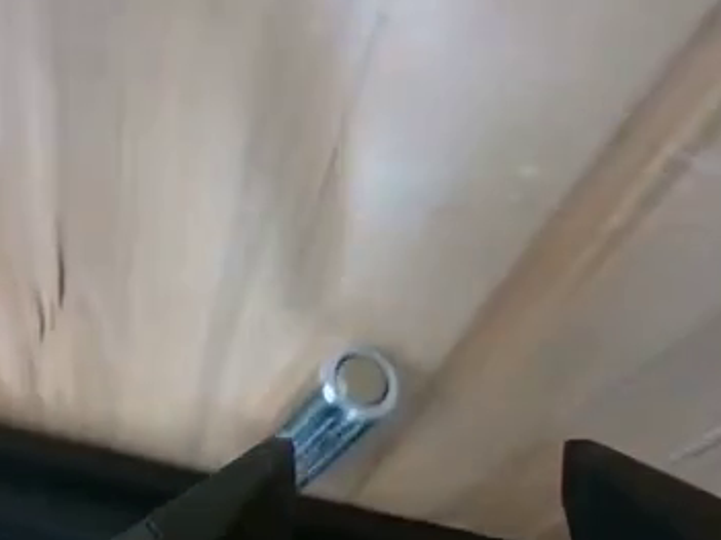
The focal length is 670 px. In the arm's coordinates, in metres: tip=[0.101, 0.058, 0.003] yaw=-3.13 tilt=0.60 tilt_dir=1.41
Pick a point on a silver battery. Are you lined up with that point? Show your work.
Silver battery: at (344, 409)
Going straight down, the gripper lands at: (446, 380)
Offset right in the picture: about -0.018 m
Offset up in the picture: about -0.004 m
Picture right, in the arm's axes = (cos(yaw), sin(yaw)) = (cos(-3.13), sin(-3.13)) = (-1.000, -0.012)
Picture up, in the arm's axes = (-sin(yaw), cos(yaw)) = (0.012, -1.000)
Move = offset right * picture right + offset up * picture up = -0.018 * (-1.000, -0.012) + (-0.004) * (0.012, -1.000) = (0.018, 0.004) m
Target = tip + move = (0.101, 0.058) + (0.018, 0.004) = (0.119, 0.062) m
Distance to move = sqrt(0.018^2 + 0.004^2) = 0.018 m
Lined up (within 0.02 m)? 0.018 < 0.02, so yes
